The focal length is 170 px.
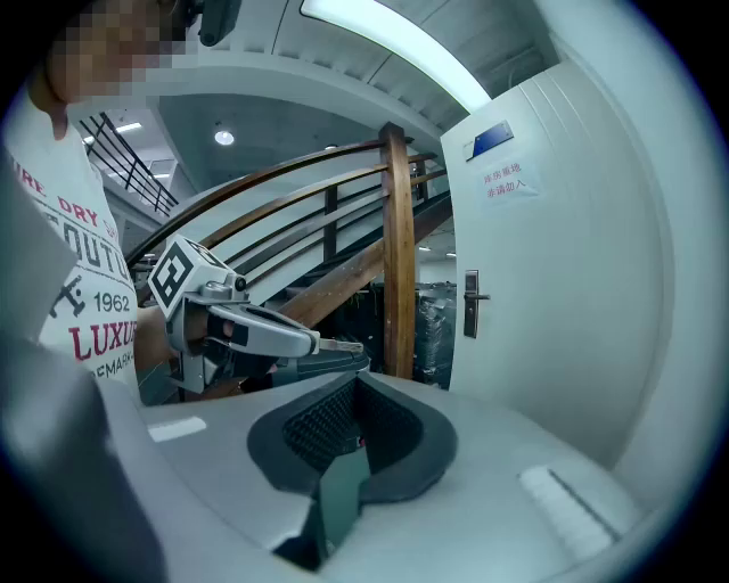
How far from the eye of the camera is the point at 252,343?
134 mm

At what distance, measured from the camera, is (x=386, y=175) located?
119.6 cm

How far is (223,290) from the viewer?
0.155 metres

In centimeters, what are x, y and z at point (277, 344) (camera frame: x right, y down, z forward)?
(-7.8, 4.9, 14.1)

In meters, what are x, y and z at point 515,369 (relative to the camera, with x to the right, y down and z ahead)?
(0.678, 0.361, 0.587)

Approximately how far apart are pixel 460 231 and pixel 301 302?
3.262 ft

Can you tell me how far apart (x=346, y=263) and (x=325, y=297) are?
0.266m

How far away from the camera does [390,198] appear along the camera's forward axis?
1.177m

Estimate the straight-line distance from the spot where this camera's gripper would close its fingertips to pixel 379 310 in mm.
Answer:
1665

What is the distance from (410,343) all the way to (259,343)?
1179mm

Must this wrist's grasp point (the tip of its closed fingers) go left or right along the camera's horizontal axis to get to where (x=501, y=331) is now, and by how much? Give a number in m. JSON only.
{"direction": "right", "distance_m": 0.643}

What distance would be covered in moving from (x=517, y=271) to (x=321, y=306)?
40.91 inches

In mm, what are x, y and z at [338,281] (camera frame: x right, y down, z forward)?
(-167, -49, 1094)

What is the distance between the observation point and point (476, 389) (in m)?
0.753

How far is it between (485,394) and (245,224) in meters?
1.550

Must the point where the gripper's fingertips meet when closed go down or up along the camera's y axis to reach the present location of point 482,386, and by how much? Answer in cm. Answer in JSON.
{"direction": "down", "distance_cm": 45.5}

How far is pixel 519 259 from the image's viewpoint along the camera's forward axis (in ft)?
1.921

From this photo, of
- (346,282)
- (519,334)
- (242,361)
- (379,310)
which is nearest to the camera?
(242,361)

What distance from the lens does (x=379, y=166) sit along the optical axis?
1176 millimetres

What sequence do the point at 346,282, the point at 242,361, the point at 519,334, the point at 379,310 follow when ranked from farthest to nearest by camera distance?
the point at 379,310
the point at 346,282
the point at 519,334
the point at 242,361

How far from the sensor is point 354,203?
3.488ft

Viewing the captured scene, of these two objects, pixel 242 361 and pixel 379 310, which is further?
pixel 379 310

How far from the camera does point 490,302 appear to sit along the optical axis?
72.2 centimetres

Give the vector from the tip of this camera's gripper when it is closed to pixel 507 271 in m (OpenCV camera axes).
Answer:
(0.645, -0.133, 0.534)

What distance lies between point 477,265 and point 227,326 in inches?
37.94

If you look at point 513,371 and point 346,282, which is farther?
point 346,282

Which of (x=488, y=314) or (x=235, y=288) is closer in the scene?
(x=235, y=288)
